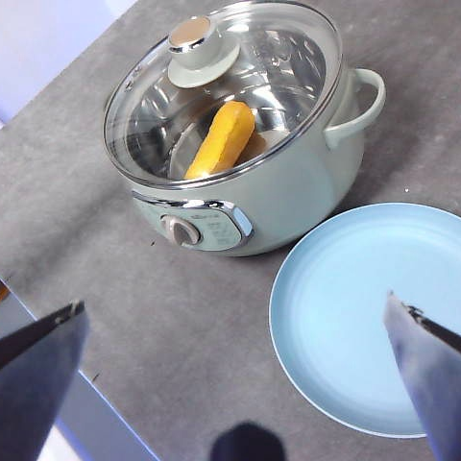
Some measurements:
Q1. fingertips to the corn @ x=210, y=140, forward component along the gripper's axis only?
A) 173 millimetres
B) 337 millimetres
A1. B) 337 millimetres

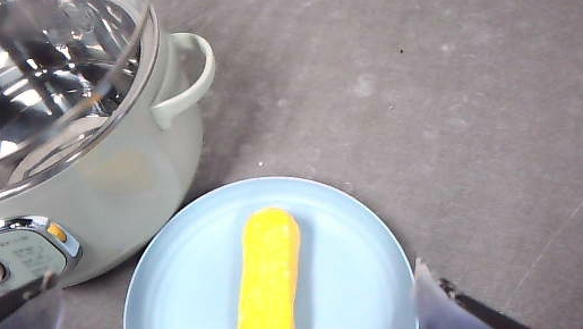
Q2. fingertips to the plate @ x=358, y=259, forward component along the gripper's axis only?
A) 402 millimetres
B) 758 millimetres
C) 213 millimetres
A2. C) 213 millimetres

